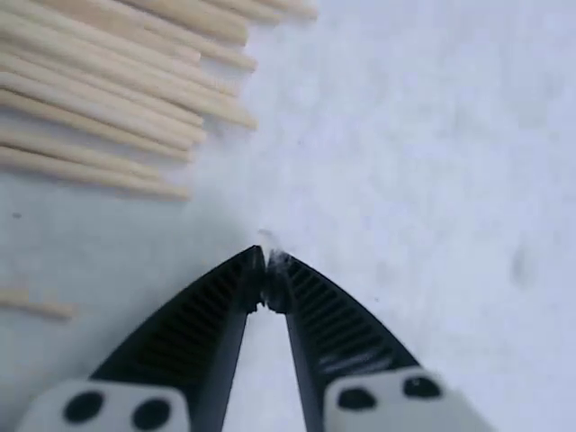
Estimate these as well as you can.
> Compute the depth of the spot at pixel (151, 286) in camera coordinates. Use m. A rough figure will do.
0.14
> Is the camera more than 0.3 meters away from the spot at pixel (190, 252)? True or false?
False.
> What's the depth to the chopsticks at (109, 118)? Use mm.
135
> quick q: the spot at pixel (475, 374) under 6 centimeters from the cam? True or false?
False.
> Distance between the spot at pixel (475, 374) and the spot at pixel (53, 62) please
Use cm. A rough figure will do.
19
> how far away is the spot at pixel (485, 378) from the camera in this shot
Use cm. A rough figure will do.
16
